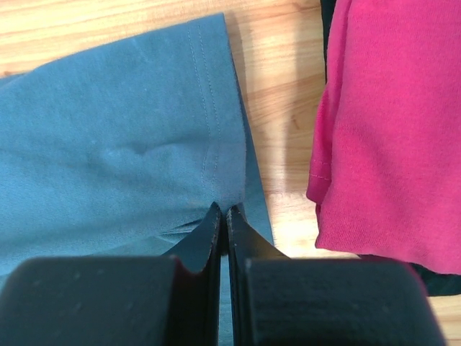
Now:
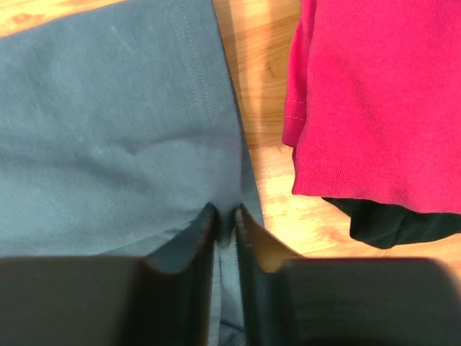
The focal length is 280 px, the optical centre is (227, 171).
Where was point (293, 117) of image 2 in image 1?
[318, 176]
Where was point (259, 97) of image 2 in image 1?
[283, 147]
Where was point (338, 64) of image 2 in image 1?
[362, 136]
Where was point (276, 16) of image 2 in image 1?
[302, 74]
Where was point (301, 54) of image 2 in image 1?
[327, 120]
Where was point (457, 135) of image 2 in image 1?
out of view
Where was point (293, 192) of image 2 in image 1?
[316, 246]
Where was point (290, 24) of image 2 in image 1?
[315, 82]
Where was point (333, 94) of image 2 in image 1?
[356, 163]
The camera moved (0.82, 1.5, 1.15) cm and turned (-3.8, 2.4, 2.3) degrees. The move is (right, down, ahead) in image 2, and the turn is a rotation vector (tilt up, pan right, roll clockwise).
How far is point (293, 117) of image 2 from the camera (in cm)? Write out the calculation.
In image 1: (318, 176)
Lens distortion: small
With the camera's turn undone = (318, 176) rotated by (3.8, -2.4, -2.3) degrees = (305, 154)
Parallax in y = 154 - 117 = 37 px
Pixels from centre = 154 - 171 = -17 px
Depth = (focal length × move down - pixels from centre × move ahead) / parallax = (280 × 1.5 - (-17) × 1.15) / 37 = (420 - (-19.55)) / 37 = 439.55 / 37 = 11.9 cm
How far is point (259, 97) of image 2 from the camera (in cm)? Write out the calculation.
In image 1: (283, 147)
Lens distortion: small
With the camera's turn undone = (283, 147) rotated by (3.8, -2.4, -2.3) degrees = (270, 126)
Parallax in y = 126 - 97 = 29 px
Pixels from centre = 126 - 171 = -45 px
Depth = (focal length × move down - pixels from centre × move ahead) / parallax = (280 × 1.5 - (-45) × 1.15) / 29 = (420 - (-51.75)) / 29 = 471.75 / 29 = 16.3 cm
